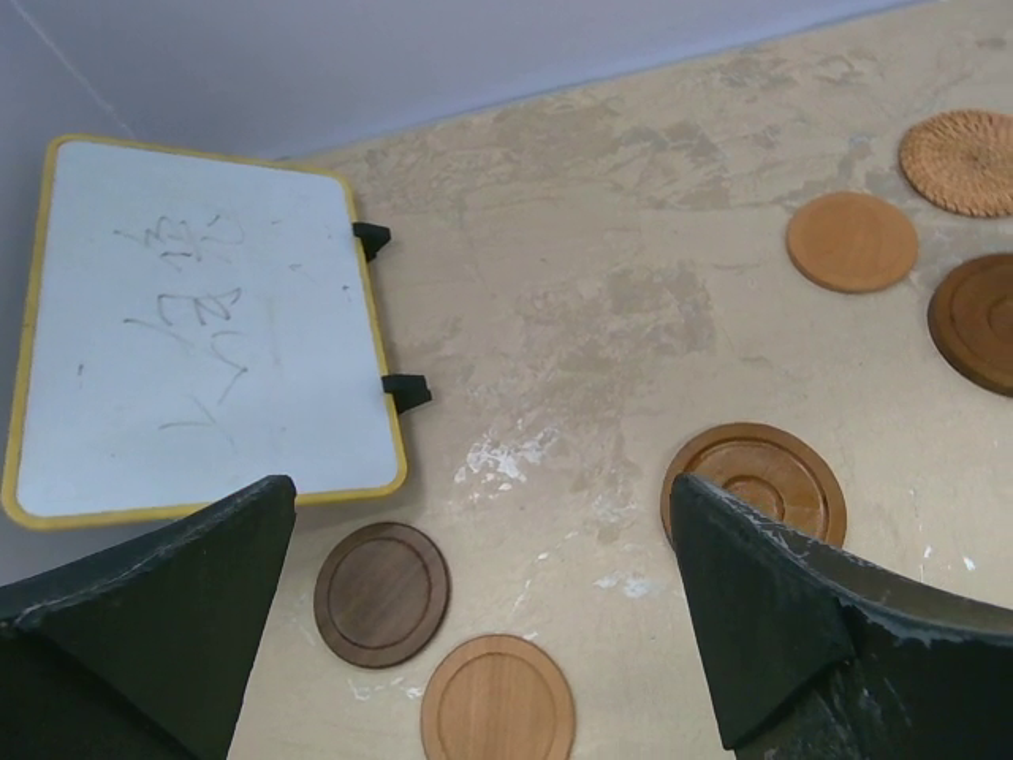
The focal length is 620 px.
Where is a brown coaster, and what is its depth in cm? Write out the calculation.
Pixel: (382, 594)
Edge pixels: (330, 646), (432, 543)
Size in pixels = √((432 − 330)² + (646 − 543)²) = 145 px
Real size ≈ 8.9 cm
Depth = focal length × real size / size in pixels = 620 × 8.9 / 145 = 38.1 cm
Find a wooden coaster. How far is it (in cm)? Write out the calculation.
Pixel: (497, 703)
Edge pixels: (424, 697), (572, 697)
Size in pixels = 572 − 424 = 148 px
Real size ≈ 8.7 cm
Depth = focal length × real size / size in pixels = 620 × 8.7 / 148 = 36.4 cm
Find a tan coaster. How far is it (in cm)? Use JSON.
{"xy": [955, 154], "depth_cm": 47.4}
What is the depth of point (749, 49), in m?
0.564
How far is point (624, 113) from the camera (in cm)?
55.2
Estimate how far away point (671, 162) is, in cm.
51.9
